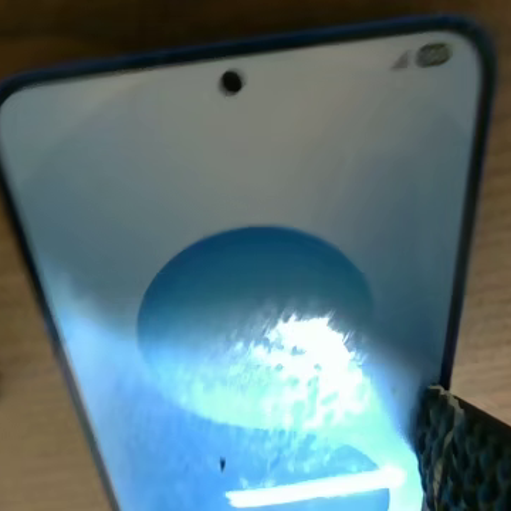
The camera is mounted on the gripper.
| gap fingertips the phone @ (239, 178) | 5.0 cm |
